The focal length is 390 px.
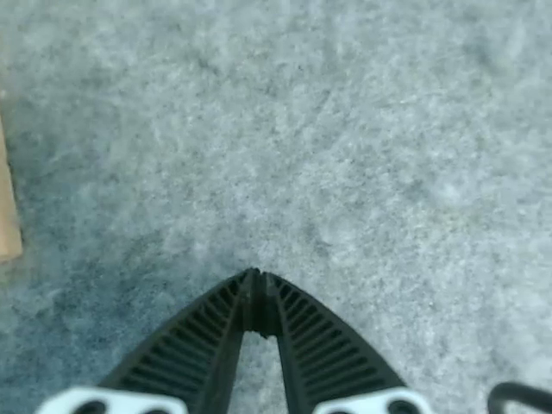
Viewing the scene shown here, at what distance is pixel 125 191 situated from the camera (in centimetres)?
14.2

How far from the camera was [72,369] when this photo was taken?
0.133m

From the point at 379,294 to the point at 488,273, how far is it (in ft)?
0.124

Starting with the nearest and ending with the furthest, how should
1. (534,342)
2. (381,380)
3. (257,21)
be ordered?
1. (381,380)
2. (534,342)
3. (257,21)

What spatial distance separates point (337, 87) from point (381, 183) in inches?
1.55

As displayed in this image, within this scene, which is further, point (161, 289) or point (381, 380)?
point (161, 289)

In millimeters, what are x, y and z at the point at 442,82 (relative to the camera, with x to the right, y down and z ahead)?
(58, -46, 144)

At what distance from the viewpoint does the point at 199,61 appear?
0.149 m

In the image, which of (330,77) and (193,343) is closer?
(193,343)

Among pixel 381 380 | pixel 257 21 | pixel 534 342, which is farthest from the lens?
pixel 257 21

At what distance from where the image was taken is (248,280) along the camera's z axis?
11.7 centimetres

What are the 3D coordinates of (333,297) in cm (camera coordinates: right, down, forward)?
(1.7, 3.1, 13.4)

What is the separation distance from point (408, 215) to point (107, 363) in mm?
116

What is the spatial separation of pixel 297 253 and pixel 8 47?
0.458 feet

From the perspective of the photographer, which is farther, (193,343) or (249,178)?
(249,178)

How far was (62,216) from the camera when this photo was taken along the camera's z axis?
0.142m

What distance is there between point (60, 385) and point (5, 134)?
94 millimetres

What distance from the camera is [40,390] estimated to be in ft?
0.435

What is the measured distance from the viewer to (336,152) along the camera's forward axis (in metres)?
0.142

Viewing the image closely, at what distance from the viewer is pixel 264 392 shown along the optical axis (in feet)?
0.426

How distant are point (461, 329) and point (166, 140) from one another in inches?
4.84

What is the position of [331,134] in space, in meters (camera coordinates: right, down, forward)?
(0.017, -0.027, 0.143)

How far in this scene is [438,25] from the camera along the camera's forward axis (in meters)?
0.147
